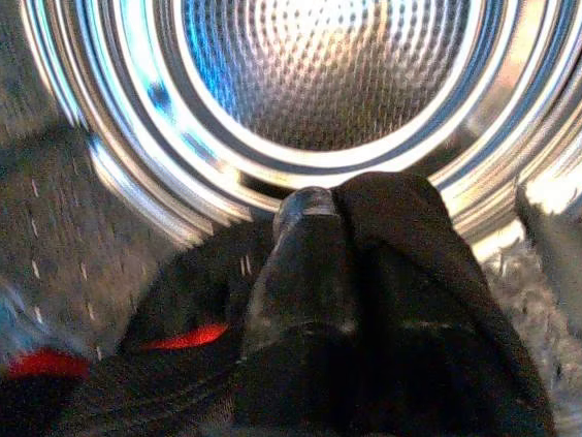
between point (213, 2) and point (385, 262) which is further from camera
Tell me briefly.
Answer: Point (213, 2) lies farther out.
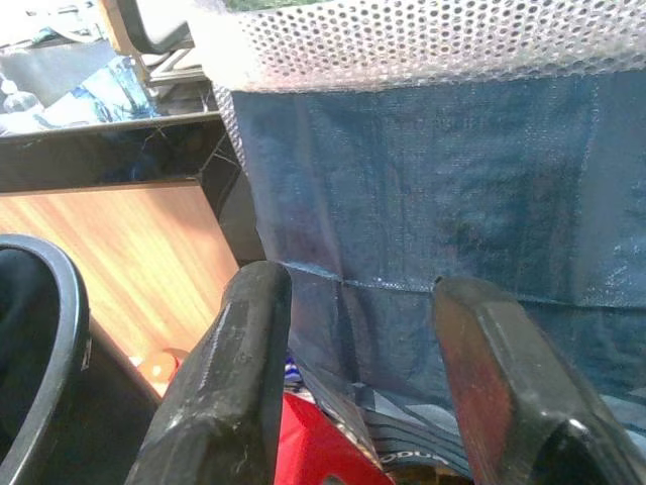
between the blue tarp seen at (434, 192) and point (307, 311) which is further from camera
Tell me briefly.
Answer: Point (307, 311) lies farther out.
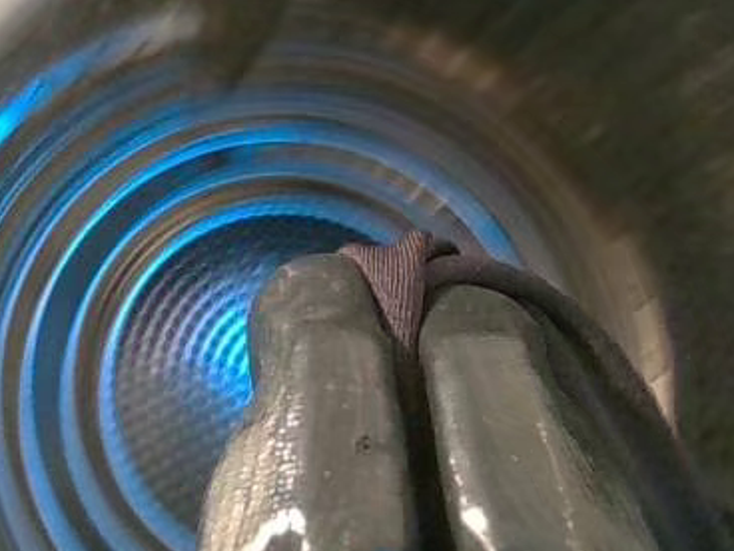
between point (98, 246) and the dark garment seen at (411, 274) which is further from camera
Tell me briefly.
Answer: Point (98, 246) lies farther out.
